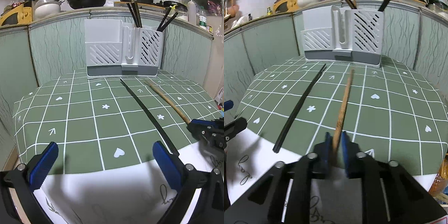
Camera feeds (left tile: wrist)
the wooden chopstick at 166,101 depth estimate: 245 millimetres
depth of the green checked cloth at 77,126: 179 millimetres
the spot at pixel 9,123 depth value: 464 millimetres
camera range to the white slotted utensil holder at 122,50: 298 millimetres
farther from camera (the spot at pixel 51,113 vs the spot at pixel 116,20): The spot at pixel 116,20
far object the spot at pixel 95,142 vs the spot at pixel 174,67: The spot at pixel 174,67
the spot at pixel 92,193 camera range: 99 millimetres
